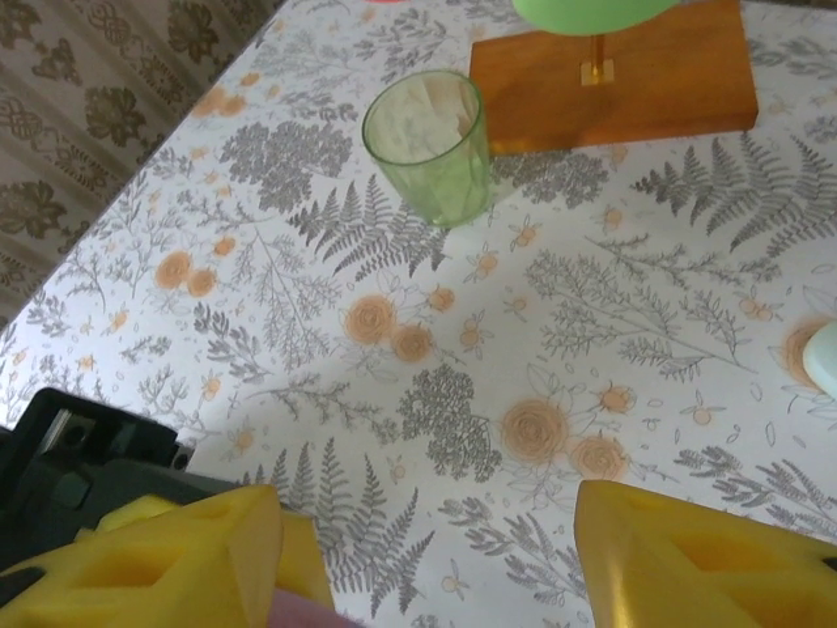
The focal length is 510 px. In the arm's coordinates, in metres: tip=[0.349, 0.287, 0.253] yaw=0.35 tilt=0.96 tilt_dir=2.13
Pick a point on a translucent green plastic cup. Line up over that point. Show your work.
Translucent green plastic cup: pixel (425, 144)
Going straight down, the gripper lands at: (542, 558)
Error right in the picture ~ -0.047 m
Error up in the picture ~ 0.277 m
Picture right, in the arm's axes = (cos(yaw), sin(yaw)) = (cos(0.35), sin(0.35)) = (0.939, 0.343)
Picture up, in the arm's axes = (-sin(yaw), cos(yaw)) = (-0.343, 0.939)
Move = error right * picture right + error up * picture up = -0.047 * (0.939, 0.343) + 0.277 * (-0.343, 0.939) = (-0.139, 0.244) m
Target = tip + move = (0.349, 0.287) + (-0.139, 0.244) = (0.210, 0.531) m
Length of the move = sqrt((-0.139)**2 + 0.244**2) = 0.281 m
Lined up before moving (within 0.02 m)? 0.281 >= 0.02, so no
